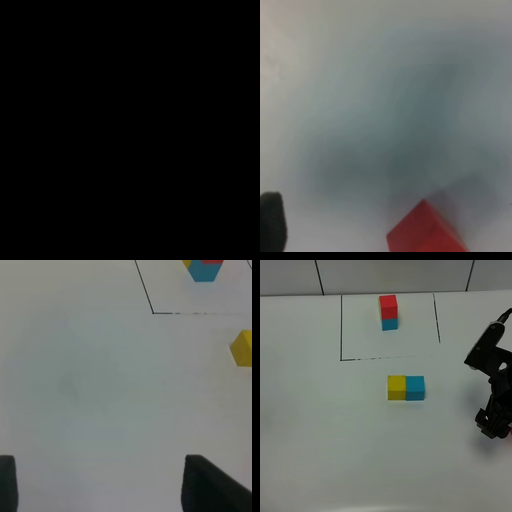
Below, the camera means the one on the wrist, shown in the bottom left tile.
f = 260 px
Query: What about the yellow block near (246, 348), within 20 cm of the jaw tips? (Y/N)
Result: N.
